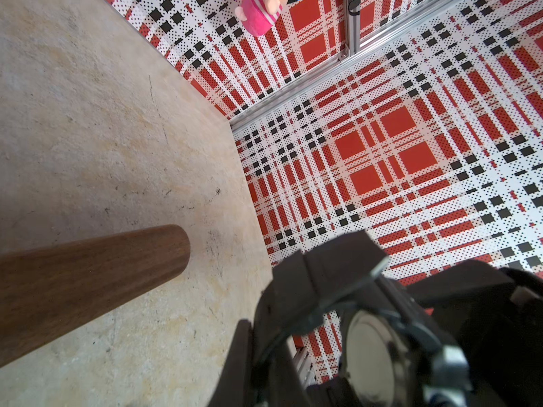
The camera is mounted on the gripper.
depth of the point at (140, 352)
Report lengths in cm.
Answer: Approximately 23.4 centimeters.
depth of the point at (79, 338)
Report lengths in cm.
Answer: Approximately 18.9 centimeters.
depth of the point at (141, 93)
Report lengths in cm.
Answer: Approximately 39.2 centimeters.
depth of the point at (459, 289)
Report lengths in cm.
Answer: Approximately 11.6 centimeters.
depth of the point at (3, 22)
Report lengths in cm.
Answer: Approximately 21.8 centimeters.
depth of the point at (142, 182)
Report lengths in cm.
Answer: Approximately 32.0 centimeters.
